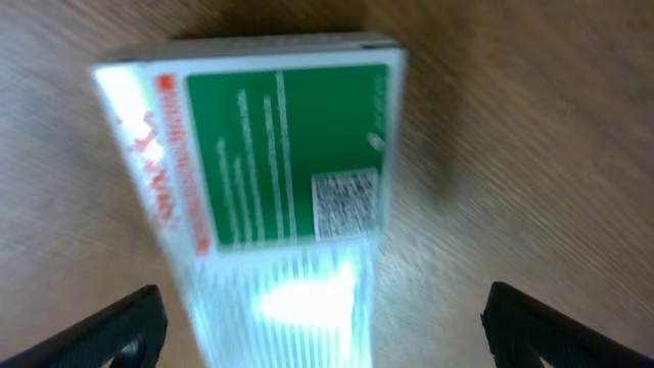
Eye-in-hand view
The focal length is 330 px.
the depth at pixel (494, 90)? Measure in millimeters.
~88 mm.
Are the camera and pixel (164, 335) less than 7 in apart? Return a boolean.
True
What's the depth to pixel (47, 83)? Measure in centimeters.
~7.6 cm.
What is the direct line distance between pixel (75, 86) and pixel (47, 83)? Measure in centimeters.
~0.6 cm.
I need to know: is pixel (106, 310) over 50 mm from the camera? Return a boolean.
True
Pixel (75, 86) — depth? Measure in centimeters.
~7.7 cm.
